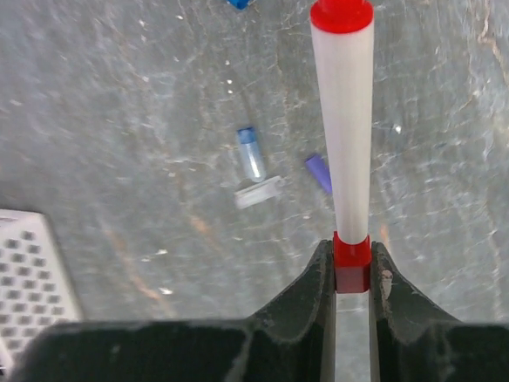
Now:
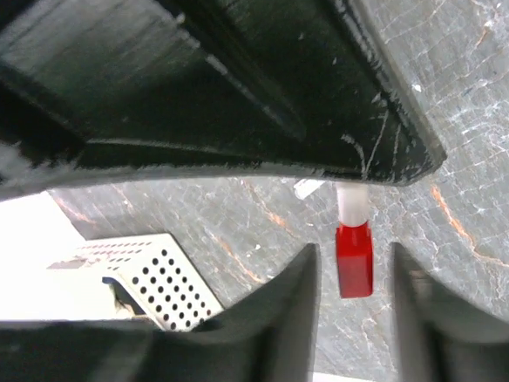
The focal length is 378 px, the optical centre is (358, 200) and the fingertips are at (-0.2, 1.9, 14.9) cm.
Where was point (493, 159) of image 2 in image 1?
[445, 212]
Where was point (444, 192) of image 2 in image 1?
[392, 233]
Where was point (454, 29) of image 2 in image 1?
[447, 88]
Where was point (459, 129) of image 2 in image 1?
[424, 177]
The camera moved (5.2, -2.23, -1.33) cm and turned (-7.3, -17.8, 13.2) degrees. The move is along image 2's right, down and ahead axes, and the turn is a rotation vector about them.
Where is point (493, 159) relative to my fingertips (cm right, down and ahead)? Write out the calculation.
Same point in image 1: (445, 212)
Lens distortion: small
Without the rotation = (445, 212) rotated by (7.3, 17.8, -13.2) degrees = (578, 124)
Parallax in x = 578 - 493 = 85 px
Pixels from centre = 578 - 358 = 220 px
Depth = (focal length * move right - pixels from centre * move ahead) / parallax = (378 * 5.2 - 220 * (-1.33)) / 85 = (1965.6 - (-292.6)) / 85 = 2258.2 / 85 = 26.6 cm
Right of the camera = (x - centre x) * depth / focal length = (493 - 358) * 26.6 / 378 = 9.5 cm
Down from the camera = (y - centre y) * depth / focal length = (159 - 200) * 26.6 / 378 = -2.9 cm
From the fingertips = (right, down, depth) - fingertips = (9.5, -2.9, 26.6) - (-0.2, 1.9, 14.9) = (9.7, -4.8, 11.7) cm
Would the fingertips close on that exact spot? no
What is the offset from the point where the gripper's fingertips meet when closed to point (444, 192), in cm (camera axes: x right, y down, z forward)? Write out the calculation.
Same point in image 1: (392, 233)
Lens distortion: small
Without the rotation = (392, 233) rotated by (7.3, 17.8, -13.2) degrees = (519, 162)
Parallax in x = 519 - 444 = 75 px
Pixels from centre = 519 - 358 = 161 px
Depth = (focal length * move right - pixels from centre * move ahead) / parallax = (378 * 5.2 - 161 * (-1.33)) / 75 = (1965.6 - (-214.13)) / 75 = 2179.73 / 75 = 29.1 cm
Right of the camera = (x - centre x) * depth / focal length = (444 - 358) * 29.1 / 378 = 6.6 cm
Down from the camera = (y - centre y) * depth / focal length = (192 - 200) * 29.1 / 378 = -0.6 cm
From the fingertips = (right, down, depth) - fingertips = (6.6, -0.6, 29.1) - (-0.2, 1.9, 14.9) = (6.8, -2.5, 14.2) cm
Would the fingertips close on that exact spot? no
